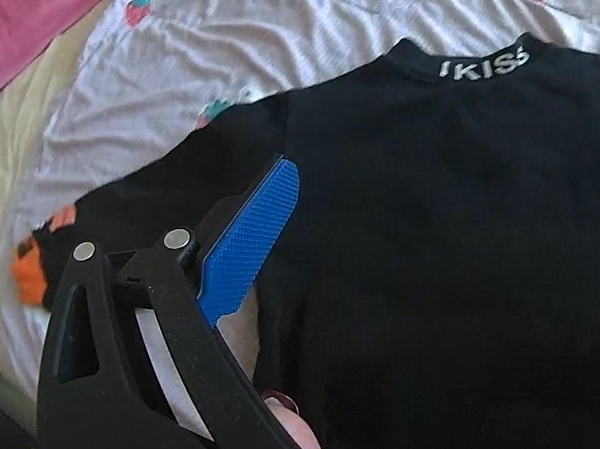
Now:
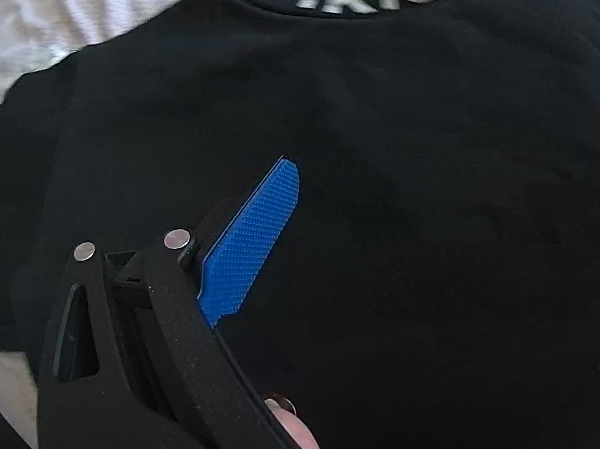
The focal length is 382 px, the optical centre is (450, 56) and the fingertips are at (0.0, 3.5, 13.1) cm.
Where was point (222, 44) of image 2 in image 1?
[396, 94]
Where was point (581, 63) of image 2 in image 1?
[589, 106]
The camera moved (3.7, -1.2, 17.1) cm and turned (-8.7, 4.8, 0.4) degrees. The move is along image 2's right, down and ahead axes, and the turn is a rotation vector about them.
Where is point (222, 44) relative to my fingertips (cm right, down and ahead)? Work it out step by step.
Same point in image 1: (396, 94)
Lens distortion: too large to triangulate
Estimated depth ≈ 16.3 cm
Right of the camera ≈ -11.1 cm
Down from the camera ≈ -0.6 cm
From the fingertips = (right, down, depth) - fingertips = (-11.1, -0.6, 16.3) - (0.0, 3.5, 13.1) = (-11.1, -4.1, 3.2) cm
Between the fingers? no
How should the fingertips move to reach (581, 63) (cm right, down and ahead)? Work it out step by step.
Same point in image 1: (589, 106)
Lens distortion: too large to triangulate
Estimated depth ≈ 18.2 cm
Right of the camera ≈ 6.5 cm
Down from the camera ≈ 0.3 cm
From the fingertips = (right, down, depth) - fingertips = (6.5, 0.3, 18.2) - (0.0, 3.5, 13.1) = (6.5, -3.2, 5.1) cm
Between the fingers? no
